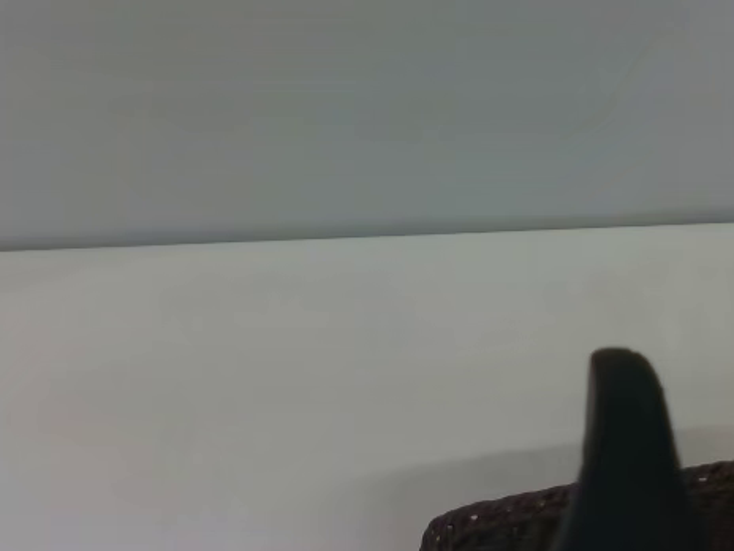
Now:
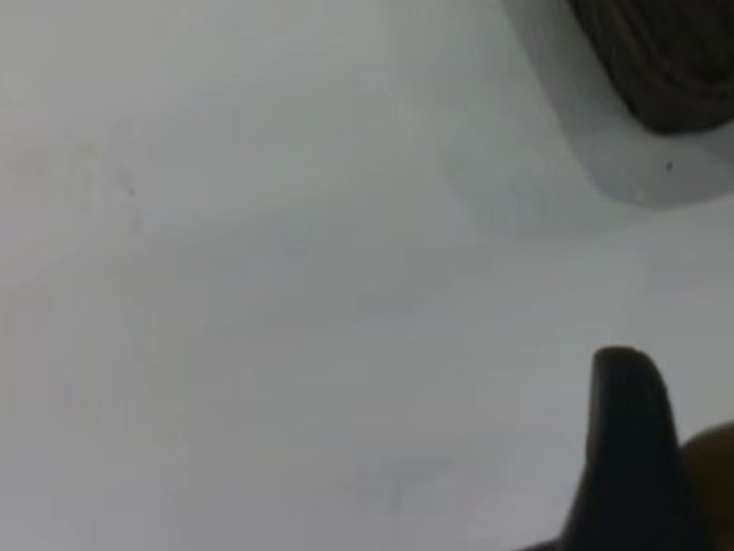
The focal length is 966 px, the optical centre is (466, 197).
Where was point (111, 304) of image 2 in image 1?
out of view
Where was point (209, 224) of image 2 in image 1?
out of view
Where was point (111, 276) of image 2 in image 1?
out of view
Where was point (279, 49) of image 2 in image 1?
out of view
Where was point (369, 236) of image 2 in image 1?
out of view
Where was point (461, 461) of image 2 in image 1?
out of view
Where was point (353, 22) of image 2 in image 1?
out of view
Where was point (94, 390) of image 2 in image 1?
out of view
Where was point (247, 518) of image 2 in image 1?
out of view
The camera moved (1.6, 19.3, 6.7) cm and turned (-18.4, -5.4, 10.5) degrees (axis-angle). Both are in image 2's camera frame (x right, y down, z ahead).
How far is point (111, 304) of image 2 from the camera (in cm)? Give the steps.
Same point in image 1: out of view, so can't triangulate
Depth by eye ≈ 47.5 cm
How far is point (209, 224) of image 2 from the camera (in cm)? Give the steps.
Same point in image 1: out of view, so can't triangulate
Depth by eye ≈ 49.4 cm
